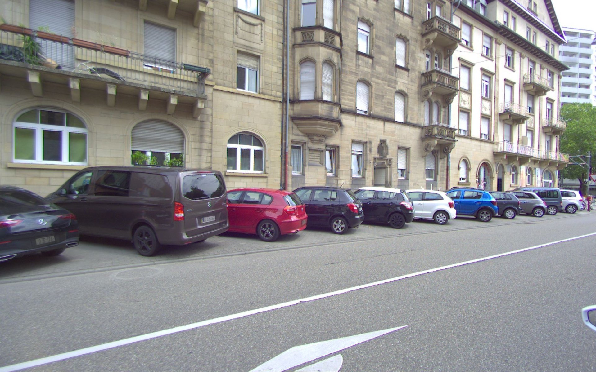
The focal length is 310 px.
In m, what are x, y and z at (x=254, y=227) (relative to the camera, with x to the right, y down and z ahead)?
(-1.28, 1.07, 8.60)

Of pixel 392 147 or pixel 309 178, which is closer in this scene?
pixel 309 178

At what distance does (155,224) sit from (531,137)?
3931 cm

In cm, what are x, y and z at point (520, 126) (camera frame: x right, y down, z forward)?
(2276, -609, 3161)

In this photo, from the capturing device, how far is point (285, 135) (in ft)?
51.4

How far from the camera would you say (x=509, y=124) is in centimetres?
3017

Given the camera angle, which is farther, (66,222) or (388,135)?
(388,135)

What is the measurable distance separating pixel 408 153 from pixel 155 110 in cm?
1632

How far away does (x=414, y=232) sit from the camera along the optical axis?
10.4m

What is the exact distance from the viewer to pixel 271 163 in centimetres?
1533

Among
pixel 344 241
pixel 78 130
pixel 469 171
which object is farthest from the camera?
pixel 469 171

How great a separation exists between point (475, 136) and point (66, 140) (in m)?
28.2

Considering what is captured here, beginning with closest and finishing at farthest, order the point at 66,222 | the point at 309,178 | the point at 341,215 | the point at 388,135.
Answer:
1. the point at 66,222
2. the point at 341,215
3. the point at 309,178
4. the point at 388,135

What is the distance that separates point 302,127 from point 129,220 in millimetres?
10759

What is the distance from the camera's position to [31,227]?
527cm

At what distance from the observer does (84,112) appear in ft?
35.2

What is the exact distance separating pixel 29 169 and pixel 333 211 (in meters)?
10.0

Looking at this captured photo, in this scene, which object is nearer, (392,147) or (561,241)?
(561,241)

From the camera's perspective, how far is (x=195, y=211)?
6.87 meters

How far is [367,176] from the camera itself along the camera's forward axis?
754 inches

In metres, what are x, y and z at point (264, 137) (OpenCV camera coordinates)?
(-1.79, -2.41, 15.08)

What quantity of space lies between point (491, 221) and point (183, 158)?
47.3ft

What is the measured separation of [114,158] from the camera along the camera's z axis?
442 inches
